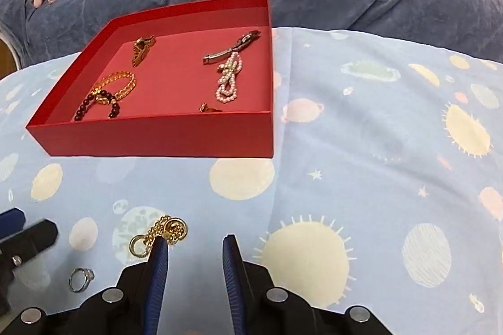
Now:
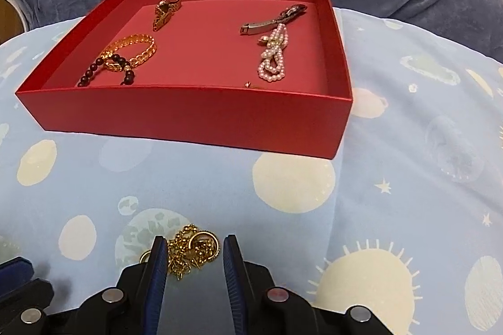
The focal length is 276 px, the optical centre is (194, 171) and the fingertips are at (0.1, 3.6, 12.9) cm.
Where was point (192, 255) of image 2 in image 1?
[167, 236]
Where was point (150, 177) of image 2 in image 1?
[135, 185]
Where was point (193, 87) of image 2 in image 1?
[165, 115]
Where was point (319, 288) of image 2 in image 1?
[263, 254]
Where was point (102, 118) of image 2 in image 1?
[96, 143]
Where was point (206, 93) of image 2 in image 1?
[175, 119]
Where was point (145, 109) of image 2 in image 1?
[127, 135]
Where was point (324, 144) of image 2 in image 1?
[264, 148]
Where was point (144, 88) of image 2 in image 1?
[127, 119]
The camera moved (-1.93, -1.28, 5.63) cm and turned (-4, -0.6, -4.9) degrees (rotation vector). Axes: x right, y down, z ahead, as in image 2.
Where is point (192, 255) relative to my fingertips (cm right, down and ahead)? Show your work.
Same point in image 1: (167, 236)
Lens distortion: small
Without the rotation = (167, 236) rotated by (4, 0.6, 4.9) degrees = (166, 214)
Disparity in y = 214 − 255 = -41 px
Pixels from centre = 214 − 171 = 43 px
Depth = (focal length × move down − pixels from centre × move ahead) / disparity = (276 × (-1.28) − 43 × 5.63) / (-41) = (-353.28 − 242.09) / (-41) = -595.37 / (-41) = 14.5 cm
Right of the camera ≈ -0.1 cm
Down from the camera ≈ 4.6 cm
From the fingertips = (right, down, depth) − fingertips = (-0.1, 4.6, 14.5) − (0.1, 3.6, 12.9) = (-0.2, 1.0, 1.6) cm
Between the fingers? maybe
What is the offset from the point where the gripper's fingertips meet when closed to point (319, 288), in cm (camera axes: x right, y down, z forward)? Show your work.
Same point in image 1: (263, 254)
Lens distortion: too large to triangulate
Depth by eye ≈ 11.9 cm
Right of the camera ≈ 6.3 cm
Down from the camera ≈ 5.9 cm
From the fingertips = (right, down, depth) − fingertips = (6.3, 5.9, 11.9) − (0.1, 3.6, 12.9) = (6.2, 2.3, -1.0) cm
Between the fingers? no
